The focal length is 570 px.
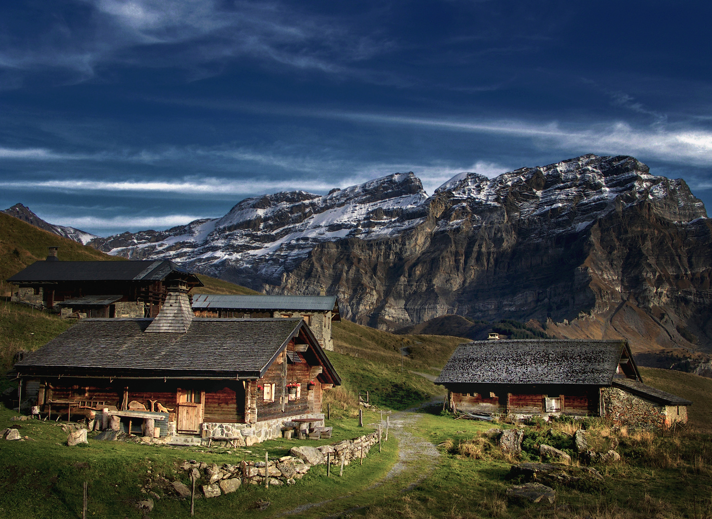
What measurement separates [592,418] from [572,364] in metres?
5.63

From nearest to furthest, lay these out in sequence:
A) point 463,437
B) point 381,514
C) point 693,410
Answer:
1. point 381,514
2. point 463,437
3. point 693,410

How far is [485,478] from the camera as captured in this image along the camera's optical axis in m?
21.7

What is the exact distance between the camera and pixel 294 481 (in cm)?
1852

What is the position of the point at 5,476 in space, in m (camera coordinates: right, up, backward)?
(-9.43, -5.83, -15.34)

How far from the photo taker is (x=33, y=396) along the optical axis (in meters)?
26.3

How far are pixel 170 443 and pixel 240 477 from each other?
676 cm

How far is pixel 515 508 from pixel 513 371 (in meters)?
31.1

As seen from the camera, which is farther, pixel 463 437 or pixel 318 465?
pixel 463 437

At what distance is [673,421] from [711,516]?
3045cm

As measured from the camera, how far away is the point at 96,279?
55062 mm

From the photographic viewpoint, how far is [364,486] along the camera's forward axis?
1975 cm

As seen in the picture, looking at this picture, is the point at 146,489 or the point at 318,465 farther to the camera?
the point at 318,465

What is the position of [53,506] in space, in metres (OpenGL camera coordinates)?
(-7.74, -6.30, -14.59)

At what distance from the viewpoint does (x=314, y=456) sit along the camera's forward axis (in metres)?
20.4

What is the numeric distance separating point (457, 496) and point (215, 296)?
55.8 metres

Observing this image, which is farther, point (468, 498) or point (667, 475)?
point (667, 475)

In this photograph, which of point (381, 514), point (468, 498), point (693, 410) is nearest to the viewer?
point (381, 514)

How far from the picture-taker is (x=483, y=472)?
2278cm

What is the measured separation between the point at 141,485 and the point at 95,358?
1130 cm

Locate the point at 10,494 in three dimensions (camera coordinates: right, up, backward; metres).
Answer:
(-8.91, -6.07, -14.73)

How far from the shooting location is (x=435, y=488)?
19734 millimetres

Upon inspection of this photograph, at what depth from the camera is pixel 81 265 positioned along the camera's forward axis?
58656 mm
